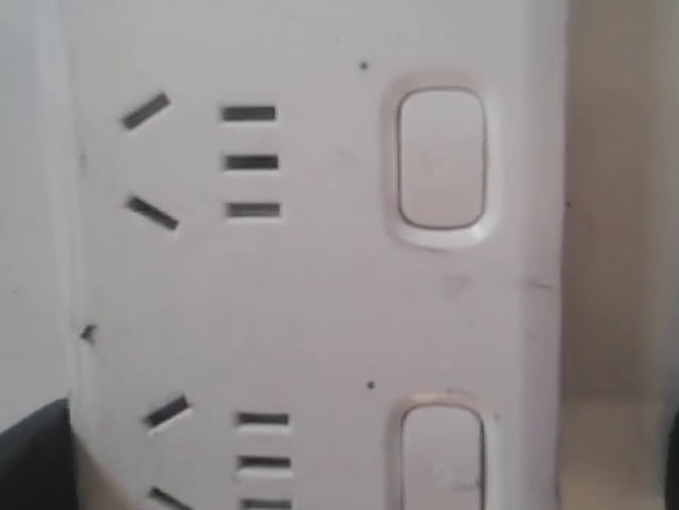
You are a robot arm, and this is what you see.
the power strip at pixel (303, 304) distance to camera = 10 centimetres
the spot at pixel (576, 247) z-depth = 12 centimetres
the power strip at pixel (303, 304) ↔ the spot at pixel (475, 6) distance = 4 centimetres
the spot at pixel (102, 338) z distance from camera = 10 centimetres
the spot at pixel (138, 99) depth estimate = 9 centimetres
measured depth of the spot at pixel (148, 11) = 9 centimetres
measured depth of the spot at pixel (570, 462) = 13 centimetres
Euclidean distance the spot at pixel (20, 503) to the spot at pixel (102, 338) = 2 centimetres
